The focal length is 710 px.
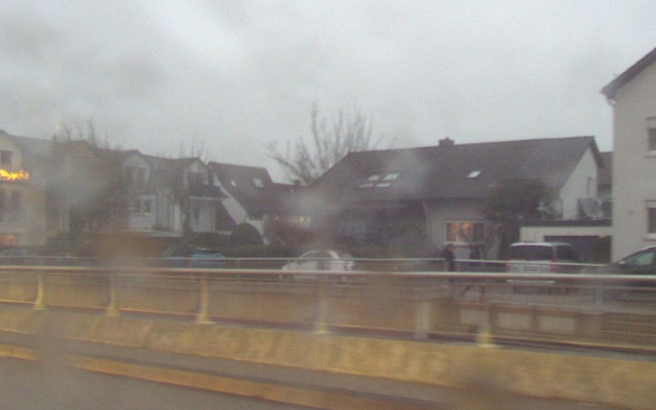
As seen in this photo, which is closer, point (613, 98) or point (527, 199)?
point (613, 98)

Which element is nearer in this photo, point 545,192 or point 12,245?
point 545,192

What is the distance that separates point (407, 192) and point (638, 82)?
18649 millimetres

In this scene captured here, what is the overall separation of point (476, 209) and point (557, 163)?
5219mm

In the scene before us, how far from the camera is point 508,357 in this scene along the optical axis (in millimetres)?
14996

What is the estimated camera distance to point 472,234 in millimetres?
38874

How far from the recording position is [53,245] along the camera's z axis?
138 ft

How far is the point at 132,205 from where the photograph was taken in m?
48.0

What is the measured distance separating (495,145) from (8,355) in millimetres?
37432

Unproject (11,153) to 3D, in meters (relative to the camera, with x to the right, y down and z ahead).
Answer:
(-21.56, -3.40, 49.65)

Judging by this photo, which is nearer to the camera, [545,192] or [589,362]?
[589,362]

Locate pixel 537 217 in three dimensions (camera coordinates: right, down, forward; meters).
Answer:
(10.12, 0.60, 33.53)

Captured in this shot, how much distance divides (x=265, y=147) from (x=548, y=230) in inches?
585

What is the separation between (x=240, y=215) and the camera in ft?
240

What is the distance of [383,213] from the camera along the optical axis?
145ft

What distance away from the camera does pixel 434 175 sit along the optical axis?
42.4 m

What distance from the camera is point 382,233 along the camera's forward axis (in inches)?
1743

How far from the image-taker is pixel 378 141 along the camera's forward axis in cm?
2042

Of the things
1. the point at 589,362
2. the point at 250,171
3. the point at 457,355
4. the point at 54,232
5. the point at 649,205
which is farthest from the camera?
the point at 250,171

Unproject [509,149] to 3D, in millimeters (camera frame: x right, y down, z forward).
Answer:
(11085, -3278, 42546)

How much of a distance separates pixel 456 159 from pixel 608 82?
776 inches

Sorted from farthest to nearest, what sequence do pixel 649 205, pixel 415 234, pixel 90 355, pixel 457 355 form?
pixel 415 234 → pixel 649 205 → pixel 457 355 → pixel 90 355

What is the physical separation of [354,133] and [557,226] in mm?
12398
